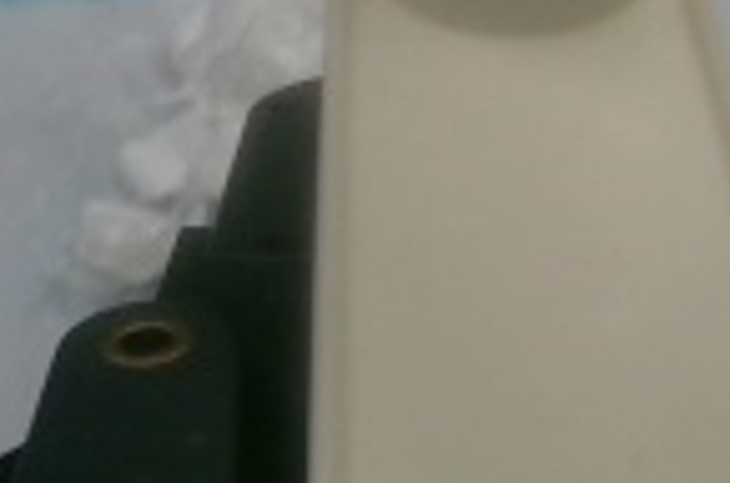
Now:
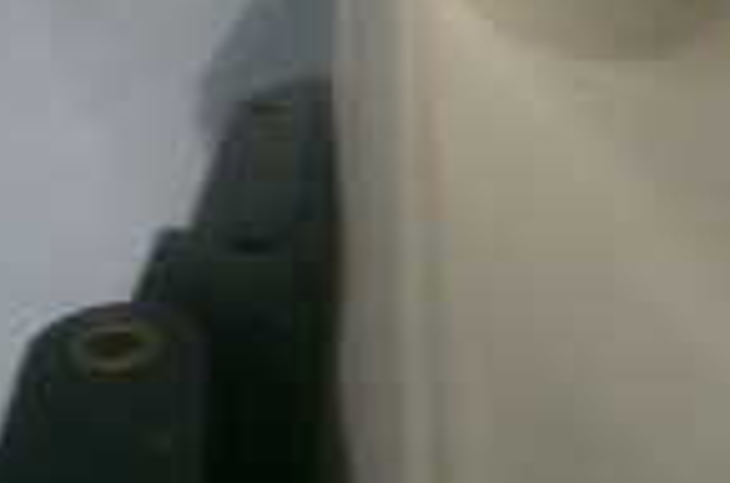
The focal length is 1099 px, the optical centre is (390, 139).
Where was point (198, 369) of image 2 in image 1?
on the gripper
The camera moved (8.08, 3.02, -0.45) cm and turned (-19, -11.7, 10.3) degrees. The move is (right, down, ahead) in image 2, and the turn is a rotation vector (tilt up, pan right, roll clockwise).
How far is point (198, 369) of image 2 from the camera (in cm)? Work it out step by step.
Match in image 1: it moves with the camera, so can't triangulate
Depth ≈ 6.9 cm
